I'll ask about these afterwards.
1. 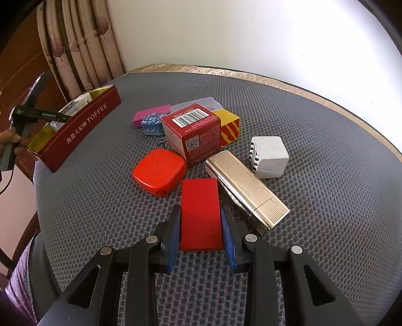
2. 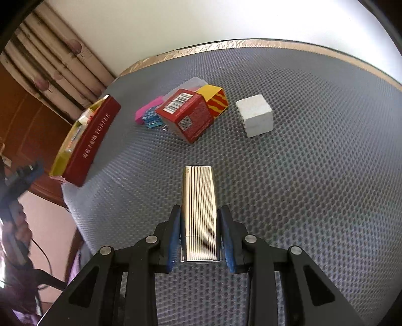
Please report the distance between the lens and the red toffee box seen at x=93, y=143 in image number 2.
27.9 cm
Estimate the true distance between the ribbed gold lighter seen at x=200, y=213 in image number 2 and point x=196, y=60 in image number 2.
37.2 cm
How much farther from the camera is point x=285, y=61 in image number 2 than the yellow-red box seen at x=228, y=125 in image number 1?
3.8 cm
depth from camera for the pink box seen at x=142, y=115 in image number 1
22.3 cm
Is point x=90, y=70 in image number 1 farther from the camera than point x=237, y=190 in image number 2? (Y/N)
Y
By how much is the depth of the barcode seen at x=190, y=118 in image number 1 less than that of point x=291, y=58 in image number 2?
5.7 cm
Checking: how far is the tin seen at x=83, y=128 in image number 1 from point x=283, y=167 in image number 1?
33.9 cm
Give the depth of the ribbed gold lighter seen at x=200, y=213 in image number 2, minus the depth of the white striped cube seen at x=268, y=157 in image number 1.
-2.6 cm
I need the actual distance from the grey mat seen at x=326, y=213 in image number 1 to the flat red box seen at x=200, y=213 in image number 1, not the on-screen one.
13.5 cm
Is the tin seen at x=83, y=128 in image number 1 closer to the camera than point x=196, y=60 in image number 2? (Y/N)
Y
